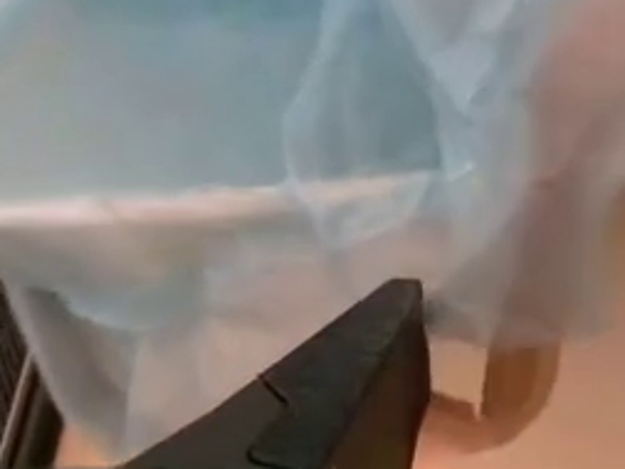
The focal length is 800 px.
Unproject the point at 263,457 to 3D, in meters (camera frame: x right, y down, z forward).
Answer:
(-0.003, 0.017, 0.063)

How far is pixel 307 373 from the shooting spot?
0.078 metres

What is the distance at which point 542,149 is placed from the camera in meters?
0.109

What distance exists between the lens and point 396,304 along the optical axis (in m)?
0.096

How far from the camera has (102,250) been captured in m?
0.149

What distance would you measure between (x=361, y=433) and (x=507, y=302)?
54mm

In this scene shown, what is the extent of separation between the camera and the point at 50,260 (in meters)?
0.155

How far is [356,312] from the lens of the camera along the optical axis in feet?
0.312

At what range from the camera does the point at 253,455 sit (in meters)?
0.064

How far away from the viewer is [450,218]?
11.8 cm

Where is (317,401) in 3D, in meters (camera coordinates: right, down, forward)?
(0.001, 0.014, 0.072)

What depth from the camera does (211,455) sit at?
0.212 ft

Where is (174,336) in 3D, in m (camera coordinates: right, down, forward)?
(-0.024, 0.019, 0.158)
